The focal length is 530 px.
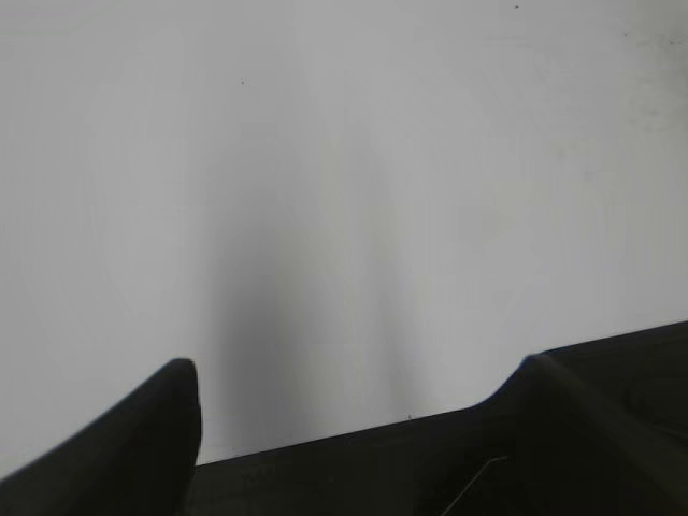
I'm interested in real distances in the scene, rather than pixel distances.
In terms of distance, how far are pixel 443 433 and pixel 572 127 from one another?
240 mm

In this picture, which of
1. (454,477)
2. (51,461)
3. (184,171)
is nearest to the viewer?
(51,461)

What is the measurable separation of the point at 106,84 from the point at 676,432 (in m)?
0.489

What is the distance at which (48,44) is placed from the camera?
0.464 meters

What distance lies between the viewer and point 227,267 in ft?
1.278

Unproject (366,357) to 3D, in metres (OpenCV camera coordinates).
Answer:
(0.015, 0.080, 0.360)

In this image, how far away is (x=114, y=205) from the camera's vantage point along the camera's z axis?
0.413 m

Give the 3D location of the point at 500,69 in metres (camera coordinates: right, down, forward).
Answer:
(0.122, -0.134, 0.416)

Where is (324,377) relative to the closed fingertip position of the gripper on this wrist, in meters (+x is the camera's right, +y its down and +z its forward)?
(-0.016, 0.058, 0.239)

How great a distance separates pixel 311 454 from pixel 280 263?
13.1 centimetres

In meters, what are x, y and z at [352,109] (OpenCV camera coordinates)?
(0.006, -0.104, 0.418)

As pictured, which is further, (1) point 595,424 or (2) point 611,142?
(2) point 611,142

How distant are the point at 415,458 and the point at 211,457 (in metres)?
0.134

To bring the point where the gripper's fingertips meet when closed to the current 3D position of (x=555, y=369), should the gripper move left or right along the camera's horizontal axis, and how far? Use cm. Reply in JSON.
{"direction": "right", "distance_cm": 4.1}

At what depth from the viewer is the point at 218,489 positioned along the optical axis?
0.341 metres

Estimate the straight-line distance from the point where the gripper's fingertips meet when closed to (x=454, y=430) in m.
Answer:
0.243

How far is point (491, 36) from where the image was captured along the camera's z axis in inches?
16.73

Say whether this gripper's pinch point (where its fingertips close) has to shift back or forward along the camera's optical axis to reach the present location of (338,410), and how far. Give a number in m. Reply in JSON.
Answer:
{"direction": "forward", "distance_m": 0.232}

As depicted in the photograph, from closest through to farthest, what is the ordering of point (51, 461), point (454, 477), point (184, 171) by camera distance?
1. point (51, 461)
2. point (454, 477)
3. point (184, 171)

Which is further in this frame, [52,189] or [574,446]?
[52,189]

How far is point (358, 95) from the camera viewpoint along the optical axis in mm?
421

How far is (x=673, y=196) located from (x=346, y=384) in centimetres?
26.3

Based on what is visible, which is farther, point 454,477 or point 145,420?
point 454,477

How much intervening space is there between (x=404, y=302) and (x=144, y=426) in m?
0.289

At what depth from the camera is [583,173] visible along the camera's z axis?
385 millimetres

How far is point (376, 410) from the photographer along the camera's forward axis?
1.146 feet

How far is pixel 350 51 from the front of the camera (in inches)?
17.07
